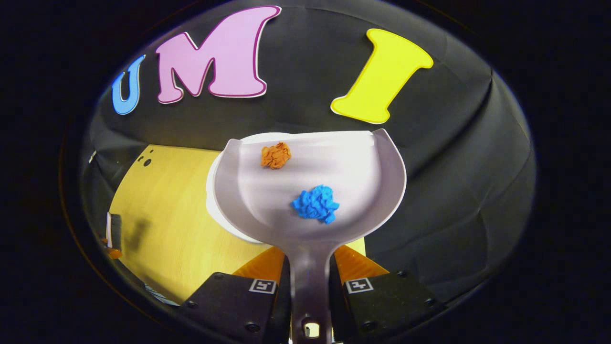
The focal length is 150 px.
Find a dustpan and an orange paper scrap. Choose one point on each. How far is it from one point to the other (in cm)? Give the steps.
Dustpan: at (346, 160), depth: about 18.0 cm
Orange paper scrap: at (277, 153), depth: about 19.1 cm
Offset across the image: about 8.7 cm
Depth offset = 19.1 - 18.0 = 1.1 cm
Distance = sqrt(offset across the image^2 + depth offset^2) = sqrt(8.7^2 + 1.1^2) = 8.8 cm
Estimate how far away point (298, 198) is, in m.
0.173
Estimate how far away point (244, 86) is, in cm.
26.4
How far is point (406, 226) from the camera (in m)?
0.549
